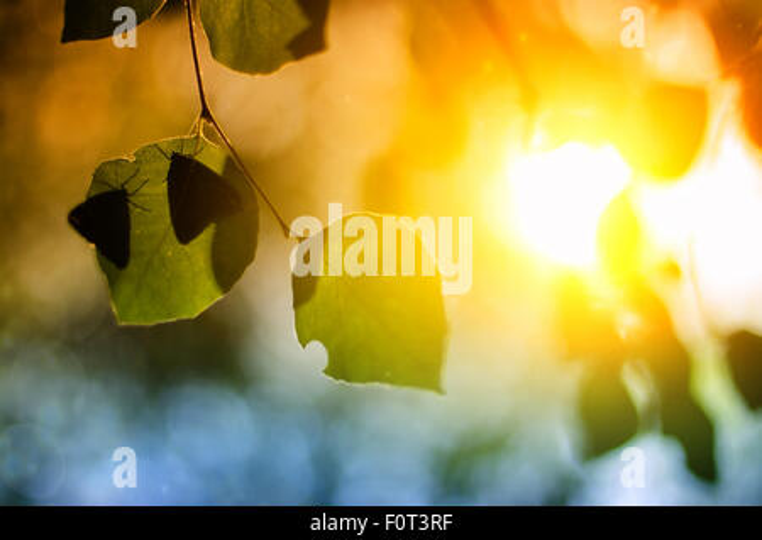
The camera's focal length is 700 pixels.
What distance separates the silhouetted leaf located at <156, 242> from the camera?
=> 0.190 meters.
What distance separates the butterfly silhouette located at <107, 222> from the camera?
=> 0.186 meters.
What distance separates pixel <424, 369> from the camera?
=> 0.181 meters.
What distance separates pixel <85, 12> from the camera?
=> 0.185 meters.
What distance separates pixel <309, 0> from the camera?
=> 0.195 meters.
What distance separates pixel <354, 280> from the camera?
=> 0.194 meters.
